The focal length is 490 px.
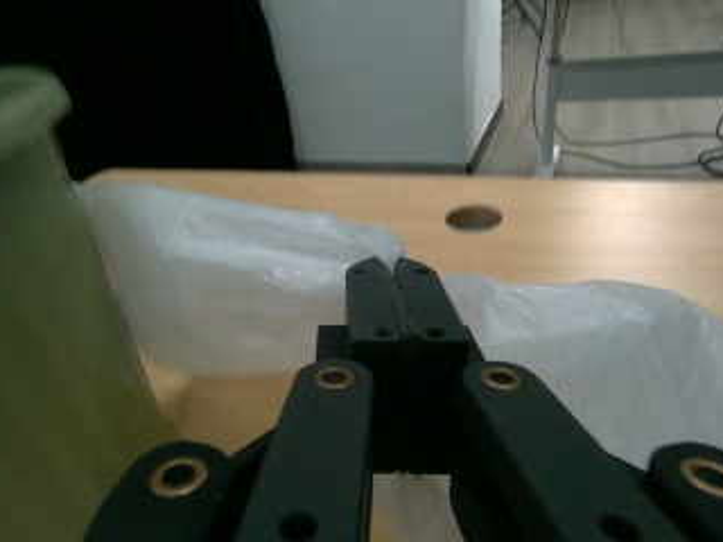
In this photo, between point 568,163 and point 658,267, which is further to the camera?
point 568,163

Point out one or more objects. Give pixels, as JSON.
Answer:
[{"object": "bag", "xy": [240, 294]}]

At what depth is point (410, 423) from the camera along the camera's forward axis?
8.2 cm

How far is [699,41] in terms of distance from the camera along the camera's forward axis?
2863 mm

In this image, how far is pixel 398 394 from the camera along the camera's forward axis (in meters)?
0.081

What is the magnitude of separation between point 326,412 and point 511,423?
2.3 centimetres

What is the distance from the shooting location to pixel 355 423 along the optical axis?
0.061m

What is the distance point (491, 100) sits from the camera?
214.5 centimetres

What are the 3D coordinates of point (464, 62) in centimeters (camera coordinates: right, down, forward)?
(34.9, -71.2, 168.0)

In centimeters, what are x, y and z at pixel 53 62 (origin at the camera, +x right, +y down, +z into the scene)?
(-82.0, -55.6, 126.7)

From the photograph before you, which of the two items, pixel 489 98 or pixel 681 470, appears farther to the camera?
pixel 489 98

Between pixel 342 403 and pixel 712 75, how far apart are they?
1.925 m

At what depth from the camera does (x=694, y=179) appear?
1660 millimetres

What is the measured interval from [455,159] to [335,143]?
48.2 centimetres

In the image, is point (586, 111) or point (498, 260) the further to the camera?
point (586, 111)

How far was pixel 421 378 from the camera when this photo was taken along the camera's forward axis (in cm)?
8.0

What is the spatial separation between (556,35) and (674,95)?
1.386 feet

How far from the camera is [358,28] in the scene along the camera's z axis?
1702 mm
